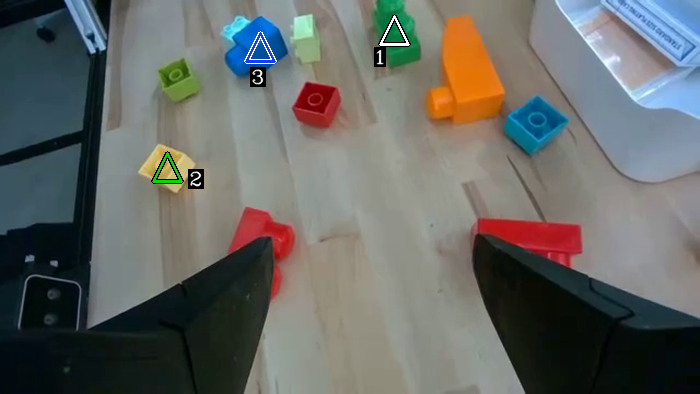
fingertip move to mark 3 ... 9.7 centimetres left / 6.9 centimetres up / 27.8 centimetres forward
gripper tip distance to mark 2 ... 26.3 centimetres
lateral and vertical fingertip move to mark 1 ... 3.0 centimetres right / 8.2 centimetres up
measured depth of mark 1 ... 31.8 centimetres
